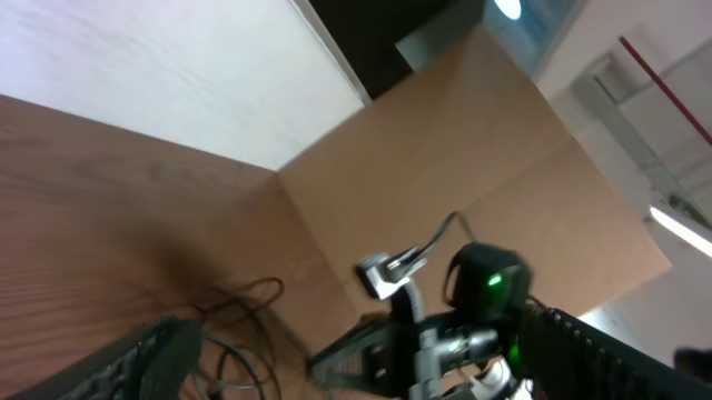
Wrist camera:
### In terms of distance to the camera, which is greater: the point at (465, 77) or the point at (473, 351)?
The point at (465, 77) is further.

### Could you estimate how far the point at (75, 20) is from the camera (centimeters)?
About 41.4 centimeters.

### What's the range from the camera to the point at (272, 56) (centimeters)?
66.9 centimeters, roughly.

### Depth to the point at (300, 230), please. Answer in centimeters.
Roughly 107.3 centimeters.

### What depth would a depth sensor at the camera report for the point at (470, 118) (centimeters)?
Somewhere near 101.3 centimeters.

### How far is the point at (300, 230) away from the point at (75, 20) (centimeters)?
Approximately 74.0 centimeters.

